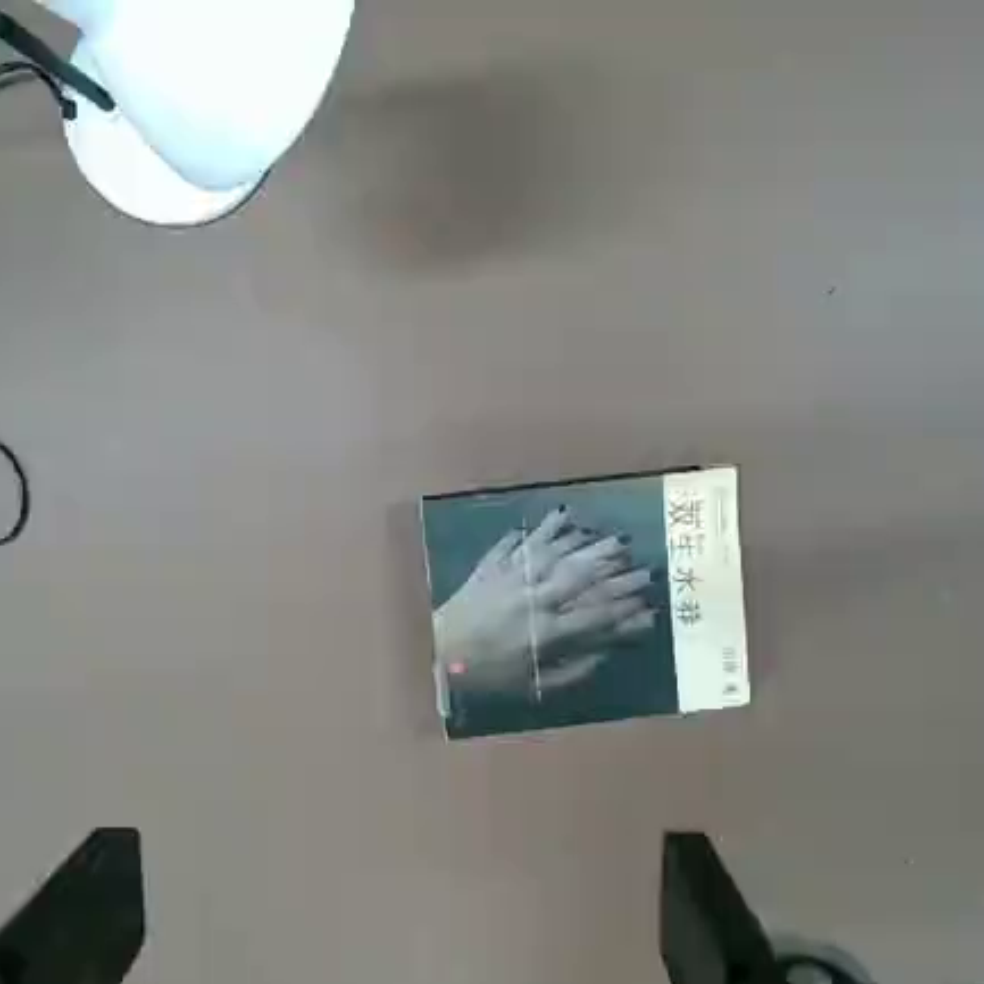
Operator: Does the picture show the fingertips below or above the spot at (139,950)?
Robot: above
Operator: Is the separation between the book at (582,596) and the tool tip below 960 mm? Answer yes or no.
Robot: yes
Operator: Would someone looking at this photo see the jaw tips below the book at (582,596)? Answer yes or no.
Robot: yes
